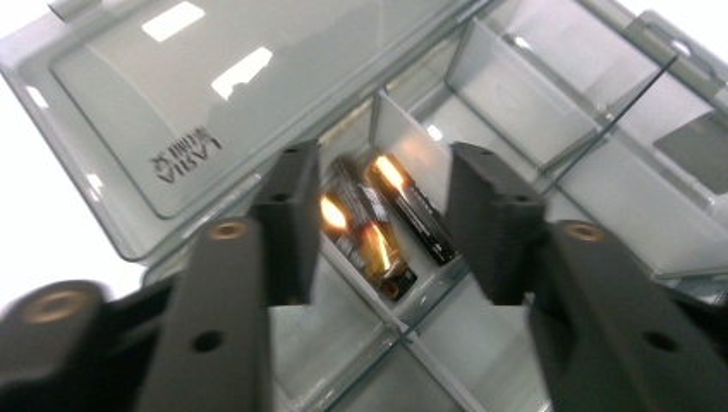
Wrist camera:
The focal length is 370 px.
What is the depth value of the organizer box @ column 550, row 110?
14.0 cm.
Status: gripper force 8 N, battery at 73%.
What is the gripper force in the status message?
The gripper force is 8 N.
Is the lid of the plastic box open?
Yes, it's open.
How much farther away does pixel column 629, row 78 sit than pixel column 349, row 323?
3.9 cm.
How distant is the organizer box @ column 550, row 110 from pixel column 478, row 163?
6.7 cm.
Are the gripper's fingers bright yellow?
No, they're black.
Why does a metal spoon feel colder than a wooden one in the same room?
Metal conducts heat away from your hand faster than wood does.
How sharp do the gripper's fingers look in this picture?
The gripper's fingers look blurry and out of focus.
